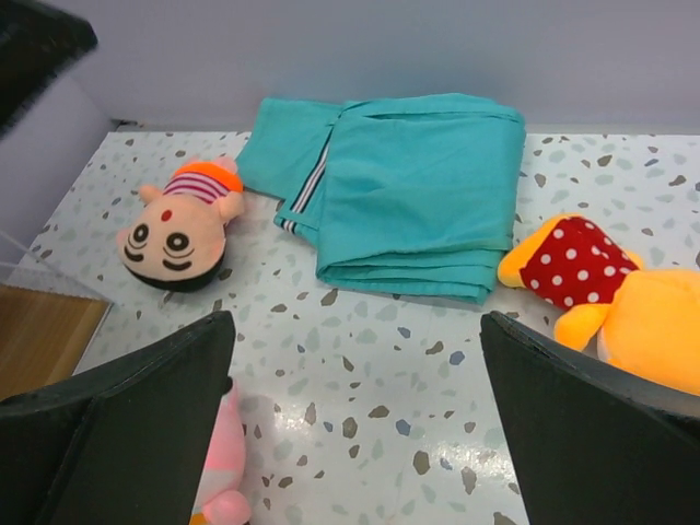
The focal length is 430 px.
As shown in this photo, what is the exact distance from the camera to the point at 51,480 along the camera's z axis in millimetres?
63

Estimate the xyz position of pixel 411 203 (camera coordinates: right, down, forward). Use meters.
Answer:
(0.055, -0.068, 0.448)

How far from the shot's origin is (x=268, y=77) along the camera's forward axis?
1.950 feet

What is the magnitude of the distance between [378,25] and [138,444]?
0.515m

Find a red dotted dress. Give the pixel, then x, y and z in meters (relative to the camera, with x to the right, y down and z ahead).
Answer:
(602, 290), at (0.196, 0.017, 0.343)

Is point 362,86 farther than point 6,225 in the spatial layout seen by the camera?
No

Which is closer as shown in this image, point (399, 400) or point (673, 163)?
point (399, 400)

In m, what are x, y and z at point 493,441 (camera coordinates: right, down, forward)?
(0.116, 0.147, 0.366)

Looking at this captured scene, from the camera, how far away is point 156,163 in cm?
65.8

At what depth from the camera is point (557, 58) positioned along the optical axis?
0.471 meters

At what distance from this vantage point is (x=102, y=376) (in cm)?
8.9

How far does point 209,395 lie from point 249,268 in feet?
1.311

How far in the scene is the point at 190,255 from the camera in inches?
17.94

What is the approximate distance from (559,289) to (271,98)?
0.472 m

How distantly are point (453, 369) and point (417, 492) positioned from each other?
0.111 m

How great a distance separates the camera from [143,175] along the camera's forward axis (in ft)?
2.131

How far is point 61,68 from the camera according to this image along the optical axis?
7.42 inches

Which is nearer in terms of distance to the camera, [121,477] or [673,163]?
[121,477]
